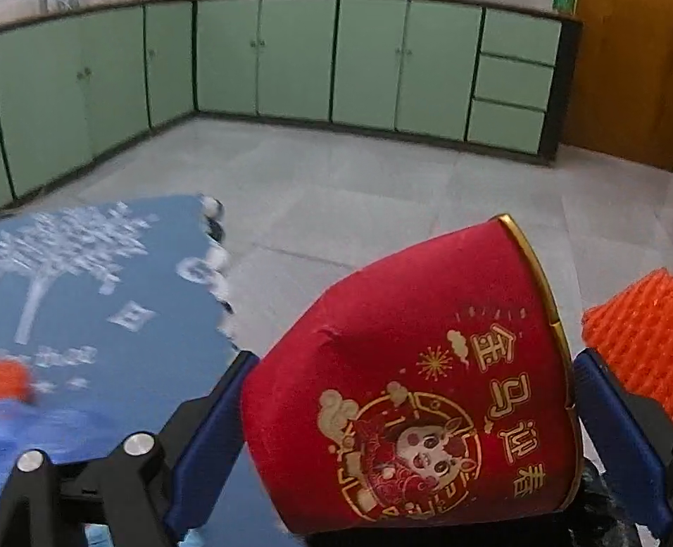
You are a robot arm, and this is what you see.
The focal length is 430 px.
1. Which one is closer up, the surface at x=208, y=427 or the surface at x=122, y=41?
The surface at x=208, y=427 is nearer the lens.
2. am i right that the surface at x=245, y=6 is further from camera than the red paper cup at x=418, y=390
Reply YES or NO.
YES
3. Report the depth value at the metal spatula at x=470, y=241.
I can't answer that: there isn't a metal spatula in the photo.
4. At what distance from the camera does the surface at x=615, y=121 appear?
That's 2.041 metres.
